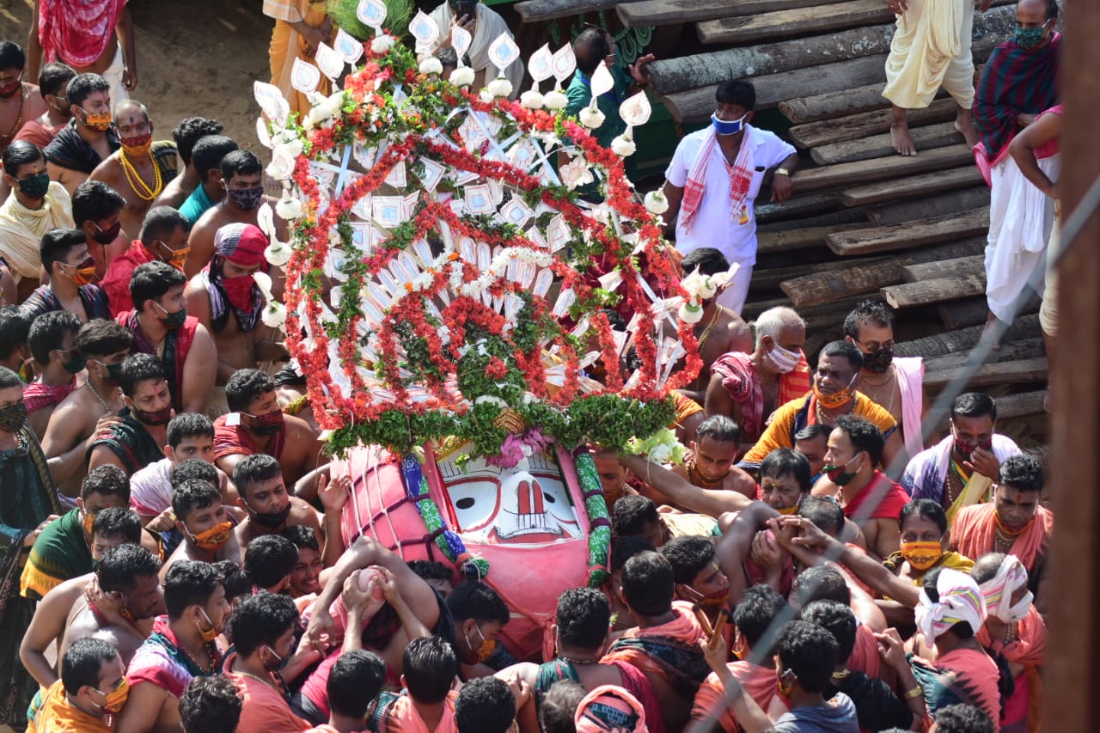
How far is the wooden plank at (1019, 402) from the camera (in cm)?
1778.1
